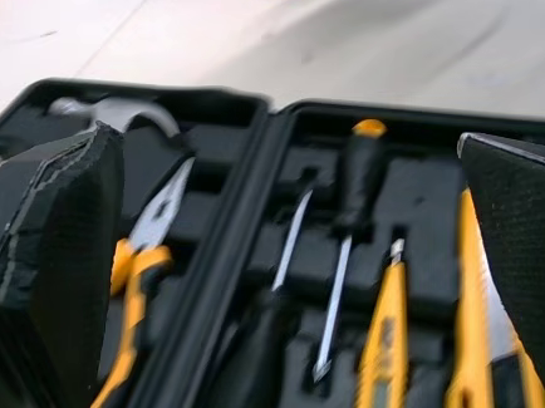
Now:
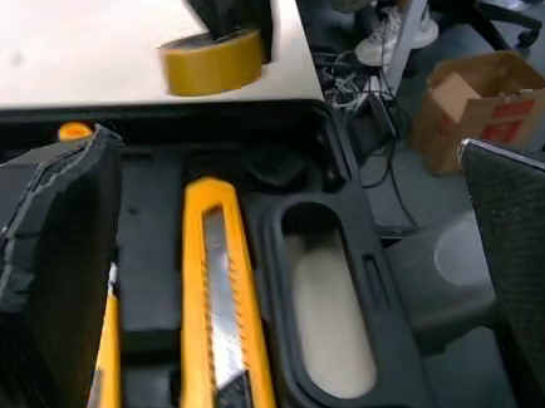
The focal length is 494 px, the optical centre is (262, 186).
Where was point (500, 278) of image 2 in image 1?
on the gripper
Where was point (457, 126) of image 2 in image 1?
out of view
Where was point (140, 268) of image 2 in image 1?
[424, 247]
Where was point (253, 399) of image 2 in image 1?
[523, 377]
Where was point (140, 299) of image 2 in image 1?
[424, 272]
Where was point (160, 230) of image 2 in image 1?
[441, 219]
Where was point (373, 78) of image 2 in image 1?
out of view
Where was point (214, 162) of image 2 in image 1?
hidden
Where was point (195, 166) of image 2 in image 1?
hidden
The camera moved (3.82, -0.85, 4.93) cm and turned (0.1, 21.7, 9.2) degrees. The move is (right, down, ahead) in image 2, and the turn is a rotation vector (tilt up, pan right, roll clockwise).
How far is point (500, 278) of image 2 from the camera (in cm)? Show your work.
Same point in image 1: it moves with the camera, so can't triangulate
Estimated depth ≈ 8.6 cm
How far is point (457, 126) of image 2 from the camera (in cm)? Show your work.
Same point in image 1: out of view, so can't triangulate
Estimated depth ≈ 106.1 cm
